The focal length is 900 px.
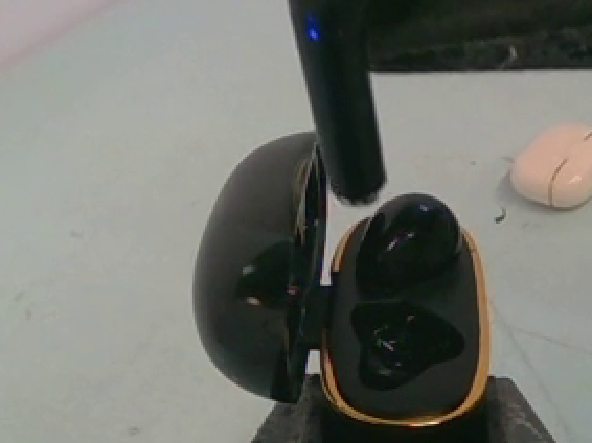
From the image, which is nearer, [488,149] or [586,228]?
[586,228]

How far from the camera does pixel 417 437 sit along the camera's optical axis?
0.113 meters

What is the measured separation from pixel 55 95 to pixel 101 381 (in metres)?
0.310

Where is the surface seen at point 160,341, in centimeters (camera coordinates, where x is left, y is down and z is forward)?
(6.3, 5.8, 44.1)

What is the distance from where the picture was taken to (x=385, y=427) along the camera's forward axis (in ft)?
0.367

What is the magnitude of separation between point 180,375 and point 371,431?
1.034ft

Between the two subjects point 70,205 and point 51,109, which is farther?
point 51,109

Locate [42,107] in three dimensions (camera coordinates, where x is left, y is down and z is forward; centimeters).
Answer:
(17.3, -7.8, 67.0)

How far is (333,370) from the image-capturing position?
0.116m

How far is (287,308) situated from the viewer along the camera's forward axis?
0.112 metres

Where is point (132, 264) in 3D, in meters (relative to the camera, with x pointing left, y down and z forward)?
(0.084, 0.024, 0.495)

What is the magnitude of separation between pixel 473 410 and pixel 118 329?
1.182ft

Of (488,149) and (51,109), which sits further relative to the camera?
(51,109)

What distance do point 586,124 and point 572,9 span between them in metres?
0.438

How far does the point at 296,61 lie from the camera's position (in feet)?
2.085

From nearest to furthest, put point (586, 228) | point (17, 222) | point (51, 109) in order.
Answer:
point (586, 228)
point (17, 222)
point (51, 109)

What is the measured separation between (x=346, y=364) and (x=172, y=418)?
296 millimetres

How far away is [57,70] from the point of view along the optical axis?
2.344 ft

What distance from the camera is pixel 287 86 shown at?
612 mm

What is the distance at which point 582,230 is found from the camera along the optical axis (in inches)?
16.76

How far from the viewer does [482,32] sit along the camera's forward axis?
8.5 centimetres

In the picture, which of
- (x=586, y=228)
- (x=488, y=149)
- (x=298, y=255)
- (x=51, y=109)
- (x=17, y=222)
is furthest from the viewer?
(x=51, y=109)
